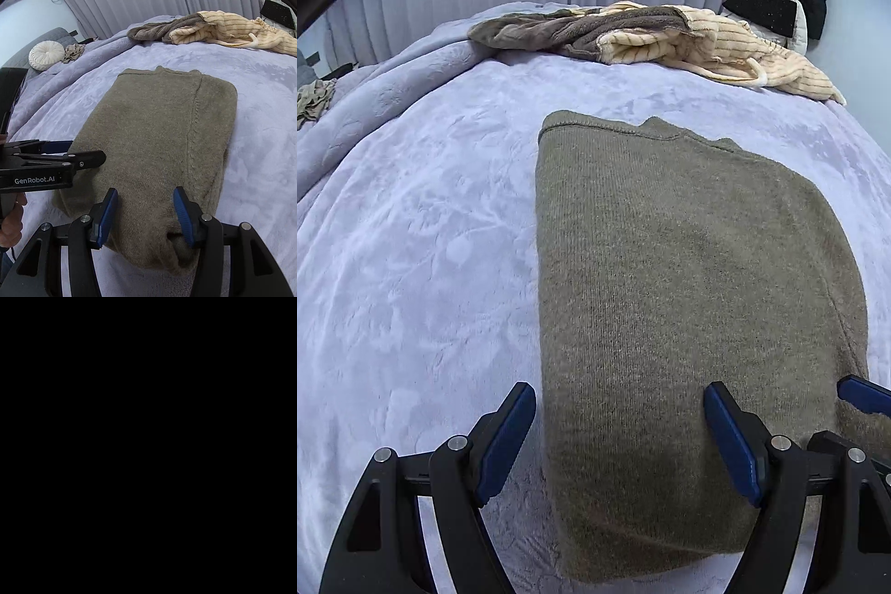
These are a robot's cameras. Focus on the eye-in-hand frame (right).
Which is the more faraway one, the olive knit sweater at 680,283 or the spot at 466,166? spot at 466,166
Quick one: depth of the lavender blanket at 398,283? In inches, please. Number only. 7
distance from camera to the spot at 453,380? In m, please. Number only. 0.14
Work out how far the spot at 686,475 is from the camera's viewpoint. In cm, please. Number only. 9
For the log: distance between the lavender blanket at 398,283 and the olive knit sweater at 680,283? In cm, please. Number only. 18
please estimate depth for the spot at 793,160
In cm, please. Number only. 23
